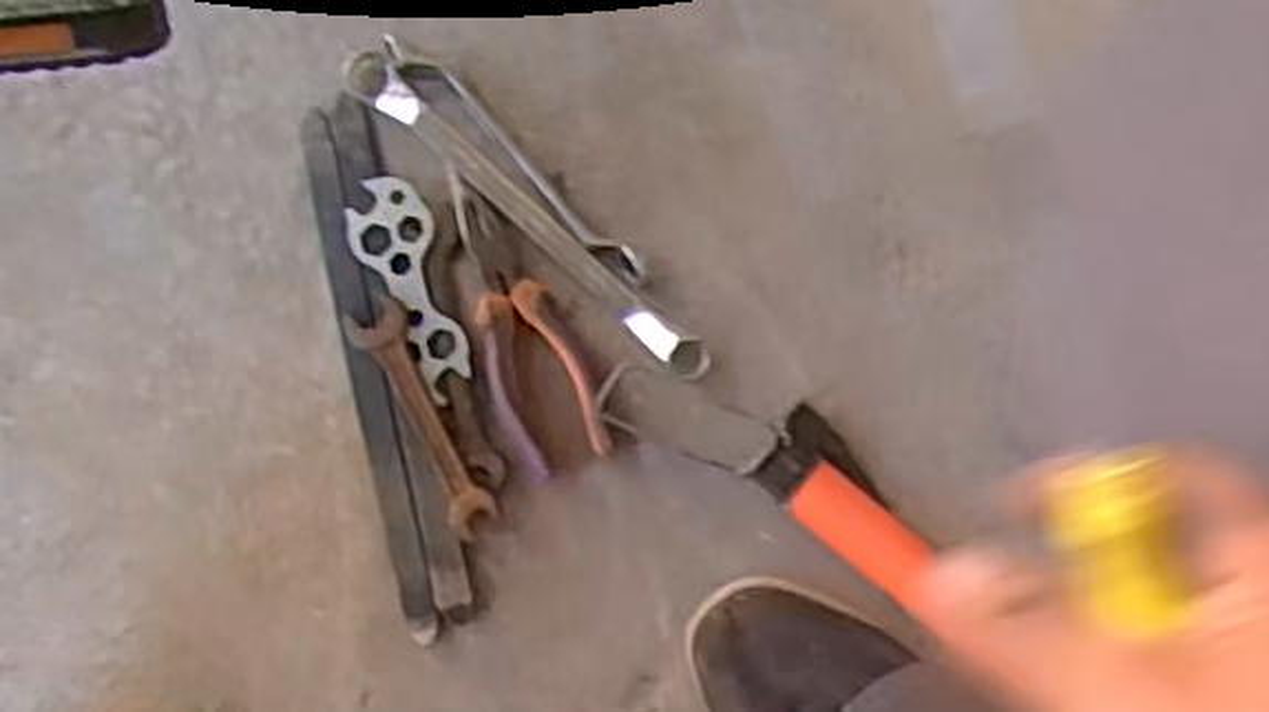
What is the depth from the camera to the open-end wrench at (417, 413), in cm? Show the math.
Opposite edges: (348, 317), (471, 540)
Real size across the view ≈ 13.6 cm
Size in pixels = sqrt((471 - 348)^2 + (540 - 317)^2) = 255 px
Focal length ≈ 1330 px
Depth = focal length * real size / size in pixels = 1330 * 13.6 / 255 = 70.9 cm
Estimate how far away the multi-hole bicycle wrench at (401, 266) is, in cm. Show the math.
Opposite edges: (363, 179), (473, 375)
Real size across the view ≈ 12.0 cm
Size in pixels = sqrt((473 - 363)^2 + (375 - 179)^2) = 225 px
Depth = focal length * real size / size in pixels = 1330 * 12.0 / 225 = 70.9 cm
